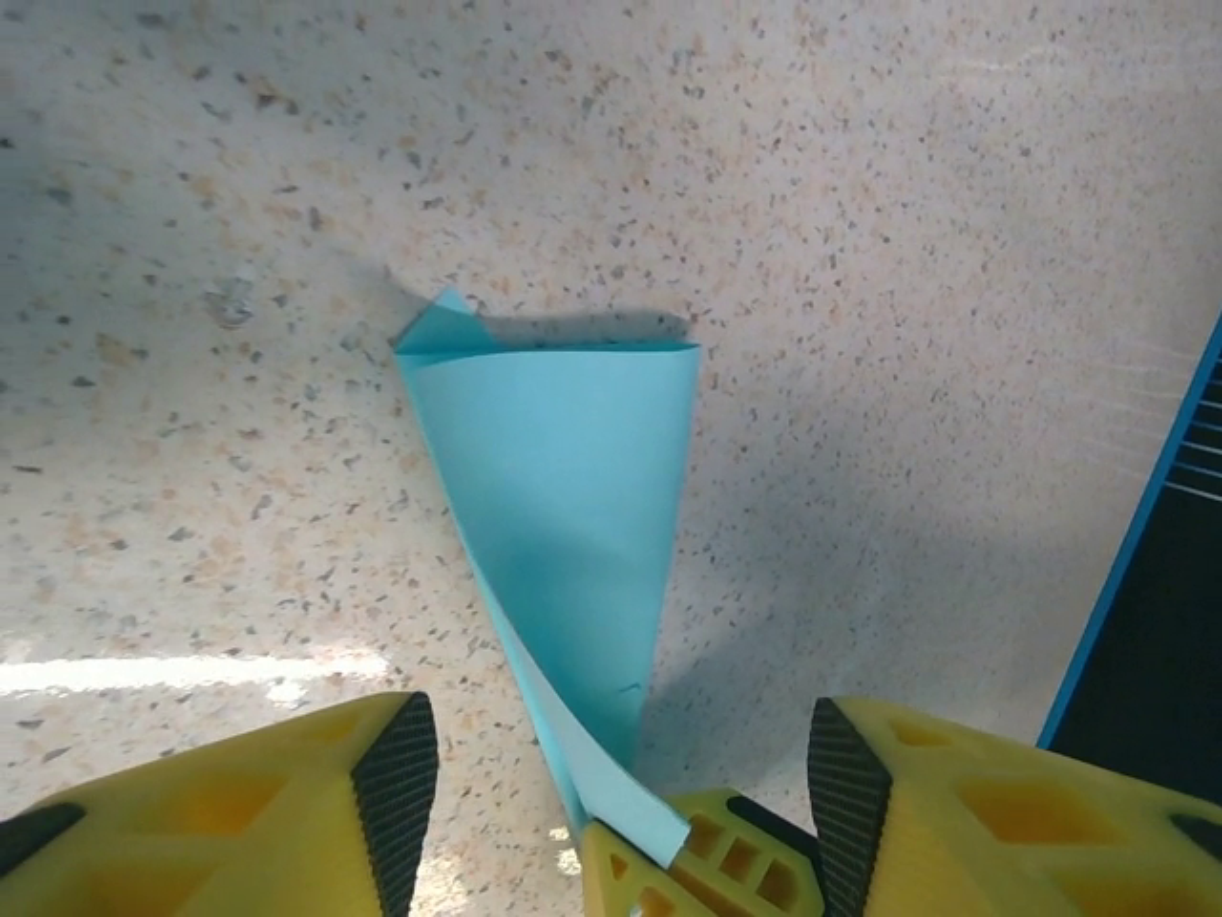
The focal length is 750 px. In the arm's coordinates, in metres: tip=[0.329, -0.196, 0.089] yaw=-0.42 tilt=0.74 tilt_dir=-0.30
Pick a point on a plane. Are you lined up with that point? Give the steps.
Plane: pixel (564, 497)
Going straight down, the gripper lands at: (358, 516)
Gap right in the image ≈ 0.048 m
Gap up in the image ≈ -0.010 m (measured parallel to the ground, though from here the point appears above the landing spot)
Image right, in the arm's axes = (cos(yaw), sin(yaw)) = (cos(-0.42), sin(-0.42)) = (0.913, -0.408)
Image up, in the arm's axes = (-sin(yaw), cos(yaw)) = (0.408, 0.913)
Move = gap right × image right + gap up × image up = 0.048 × (0.913, -0.408) + (-0.010) × (0.408, 0.913) = (0.040, -0.029) m
Goal = tip + move = (0.329, -0.196) + (0.040, -0.029) = (0.369, -0.225) m
Distance to move = √(0.040² + (-0.029)²) = 0.049 m
Lined up (within 0.02 m)? 0.049 ≥ 0.02, so no
